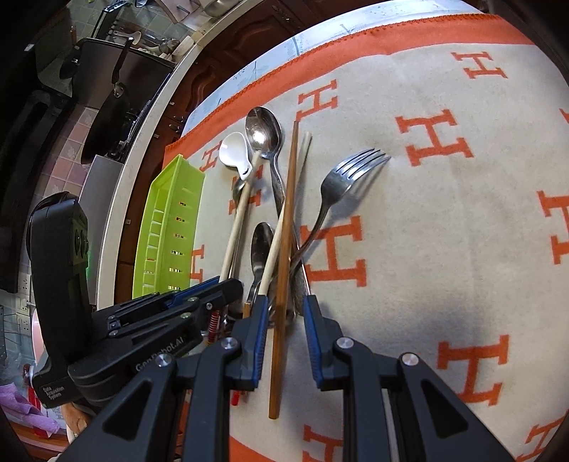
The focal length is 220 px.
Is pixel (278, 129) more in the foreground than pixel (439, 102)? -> no
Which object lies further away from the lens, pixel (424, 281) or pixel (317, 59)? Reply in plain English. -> pixel (317, 59)
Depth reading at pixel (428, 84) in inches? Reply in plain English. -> Somewhere near 4.3 inches.
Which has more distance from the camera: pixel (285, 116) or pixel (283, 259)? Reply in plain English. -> Pixel (285, 116) is the farther one.
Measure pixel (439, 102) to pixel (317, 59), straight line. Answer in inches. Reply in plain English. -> Approximately 6.4 inches.
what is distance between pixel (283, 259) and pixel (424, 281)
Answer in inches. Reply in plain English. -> ~3.5 inches
